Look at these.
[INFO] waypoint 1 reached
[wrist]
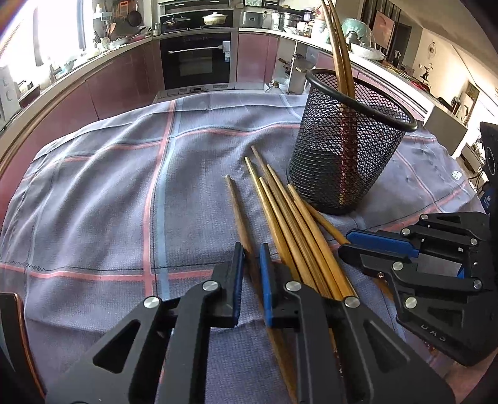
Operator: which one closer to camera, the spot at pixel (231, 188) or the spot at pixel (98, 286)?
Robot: the spot at pixel (98, 286)
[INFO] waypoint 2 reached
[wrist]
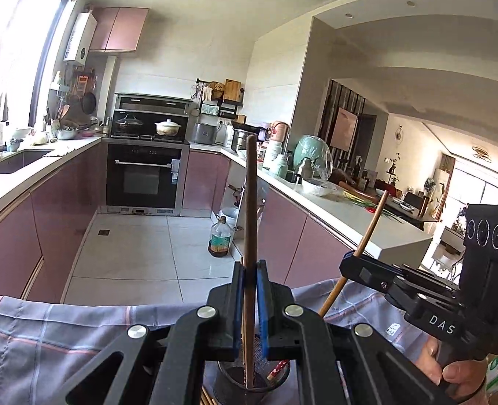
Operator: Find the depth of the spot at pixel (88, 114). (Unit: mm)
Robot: 1900 mm
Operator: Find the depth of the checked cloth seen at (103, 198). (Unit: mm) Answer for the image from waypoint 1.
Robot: 137 mm
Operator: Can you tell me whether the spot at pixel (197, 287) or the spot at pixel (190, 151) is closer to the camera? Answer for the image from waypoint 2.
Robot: the spot at pixel (197, 287)
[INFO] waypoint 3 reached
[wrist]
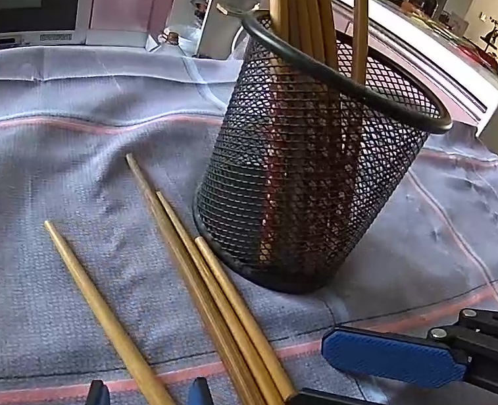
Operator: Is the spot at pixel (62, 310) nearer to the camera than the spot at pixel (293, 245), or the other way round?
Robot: the spot at pixel (62, 310)
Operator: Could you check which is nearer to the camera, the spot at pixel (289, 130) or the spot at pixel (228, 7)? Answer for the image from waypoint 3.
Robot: the spot at pixel (289, 130)
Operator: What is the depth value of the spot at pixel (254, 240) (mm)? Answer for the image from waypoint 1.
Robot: 135 mm
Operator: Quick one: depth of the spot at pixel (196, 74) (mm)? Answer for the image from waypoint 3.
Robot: 312 mm
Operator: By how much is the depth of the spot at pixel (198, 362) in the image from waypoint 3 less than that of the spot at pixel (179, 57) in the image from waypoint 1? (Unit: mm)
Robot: 1363 mm
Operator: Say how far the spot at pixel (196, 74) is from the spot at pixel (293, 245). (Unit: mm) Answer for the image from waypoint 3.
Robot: 198 mm
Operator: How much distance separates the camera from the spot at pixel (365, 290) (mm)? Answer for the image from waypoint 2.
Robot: 542 mm
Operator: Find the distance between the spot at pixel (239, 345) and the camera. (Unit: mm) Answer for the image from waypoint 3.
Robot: 143 mm
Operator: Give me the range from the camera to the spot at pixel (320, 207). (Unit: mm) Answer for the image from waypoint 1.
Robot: 153 mm
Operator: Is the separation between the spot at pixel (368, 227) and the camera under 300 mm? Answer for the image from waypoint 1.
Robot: yes
